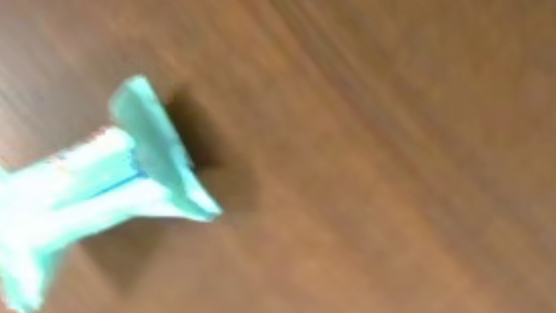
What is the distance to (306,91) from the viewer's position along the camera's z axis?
371 millimetres

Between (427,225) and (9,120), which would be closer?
(427,225)

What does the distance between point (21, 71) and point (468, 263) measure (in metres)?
0.281

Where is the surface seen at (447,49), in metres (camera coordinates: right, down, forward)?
(0.093, -0.058, 0.359)

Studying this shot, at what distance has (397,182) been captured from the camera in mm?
366

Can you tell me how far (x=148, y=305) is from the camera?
0.390 meters

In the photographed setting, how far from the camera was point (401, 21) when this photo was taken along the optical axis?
0.362 metres

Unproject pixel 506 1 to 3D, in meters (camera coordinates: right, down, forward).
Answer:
(0.124, -0.084, 0.353)

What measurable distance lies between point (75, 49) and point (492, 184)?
0.250 meters

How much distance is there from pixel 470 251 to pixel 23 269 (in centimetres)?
24.2

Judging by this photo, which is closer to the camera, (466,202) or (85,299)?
(466,202)

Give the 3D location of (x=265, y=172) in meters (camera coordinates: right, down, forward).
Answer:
(-0.006, 0.010, 0.376)

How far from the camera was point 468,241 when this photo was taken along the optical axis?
36.2 centimetres

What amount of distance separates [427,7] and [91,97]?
7.78 inches

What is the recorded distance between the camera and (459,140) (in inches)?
14.16

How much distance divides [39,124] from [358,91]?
0.188 metres

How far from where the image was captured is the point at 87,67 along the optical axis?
1.273 feet

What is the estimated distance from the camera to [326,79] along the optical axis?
0.369 m

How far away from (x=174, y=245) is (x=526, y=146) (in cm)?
20.7

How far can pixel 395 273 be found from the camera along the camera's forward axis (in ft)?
1.207
